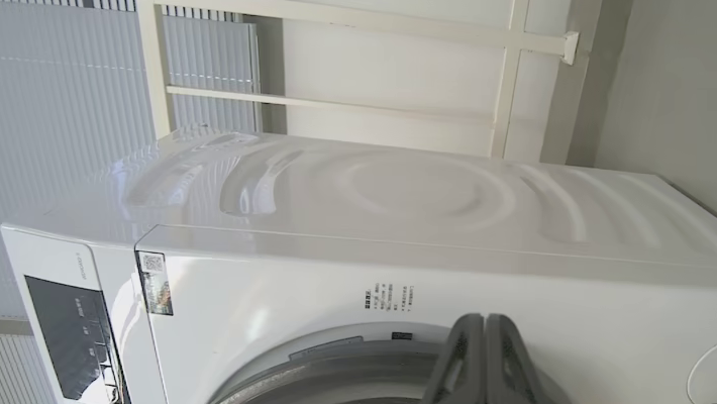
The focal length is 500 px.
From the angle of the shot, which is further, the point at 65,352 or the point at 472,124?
the point at 472,124

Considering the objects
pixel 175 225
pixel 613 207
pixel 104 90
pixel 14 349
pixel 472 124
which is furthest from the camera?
pixel 14 349

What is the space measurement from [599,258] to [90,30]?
1.329 m

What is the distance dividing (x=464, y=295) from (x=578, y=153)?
72.0 centimetres

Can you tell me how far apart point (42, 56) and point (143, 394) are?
45.38 inches

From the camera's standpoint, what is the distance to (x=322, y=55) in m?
1.207

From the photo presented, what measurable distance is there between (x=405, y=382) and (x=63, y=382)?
0.366m

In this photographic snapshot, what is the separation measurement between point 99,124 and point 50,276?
40.75 inches

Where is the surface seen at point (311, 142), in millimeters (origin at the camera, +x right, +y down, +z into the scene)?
(-65, -86, 774)

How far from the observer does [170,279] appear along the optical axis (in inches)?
18.72

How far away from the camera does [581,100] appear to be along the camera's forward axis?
1.009 metres

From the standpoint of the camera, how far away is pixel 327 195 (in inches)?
23.32

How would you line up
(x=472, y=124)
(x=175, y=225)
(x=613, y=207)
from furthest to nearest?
(x=472, y=124) → (x=613, y=207) → (x=175, y=225)

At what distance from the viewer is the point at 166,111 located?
4.067 ft

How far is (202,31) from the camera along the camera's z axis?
1248 millimetres

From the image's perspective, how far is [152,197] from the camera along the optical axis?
57.0 centimetres

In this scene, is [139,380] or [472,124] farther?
[472,124]

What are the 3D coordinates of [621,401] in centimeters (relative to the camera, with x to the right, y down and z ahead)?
(28.0, 21.5, 47.1)

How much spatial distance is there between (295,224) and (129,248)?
141mm

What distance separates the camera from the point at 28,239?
0.498m

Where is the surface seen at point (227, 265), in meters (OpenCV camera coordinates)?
(-0.111, 0.056, 0.462)

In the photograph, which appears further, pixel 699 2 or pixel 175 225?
pixel 699 2

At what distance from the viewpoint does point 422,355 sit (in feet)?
1.376
